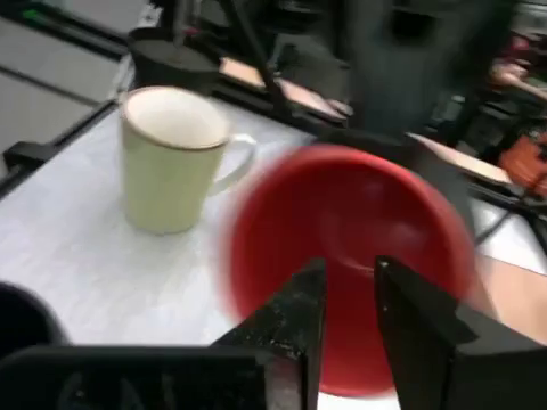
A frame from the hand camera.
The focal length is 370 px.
Input: Depth to pixel (41, 199), please. (Unit: millimetres)
Output: I'd estimate 374 mm.
Input: Depth to pixel (13, 227), please. (Unit: millimetres)
Output: I'd estimate 343 mm.
Input: Depth to pixel (48, 276), please. (Unit: millimetres)
Output: I'd estimate 320 mm.
